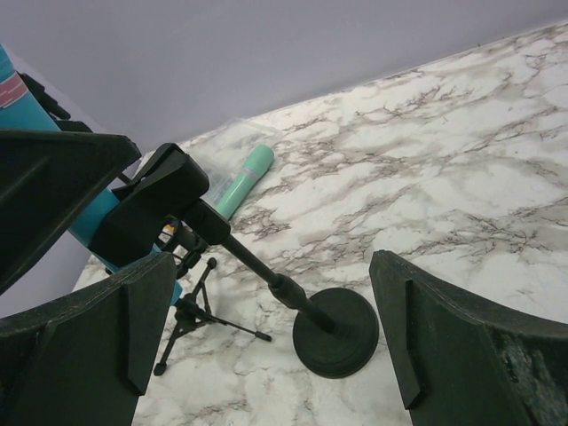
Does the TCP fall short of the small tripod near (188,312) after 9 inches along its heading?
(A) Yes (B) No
(B)
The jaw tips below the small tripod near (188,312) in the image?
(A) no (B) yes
(A)
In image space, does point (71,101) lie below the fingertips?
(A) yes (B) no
(B)
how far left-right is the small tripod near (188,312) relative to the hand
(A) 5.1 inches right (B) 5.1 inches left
(B)
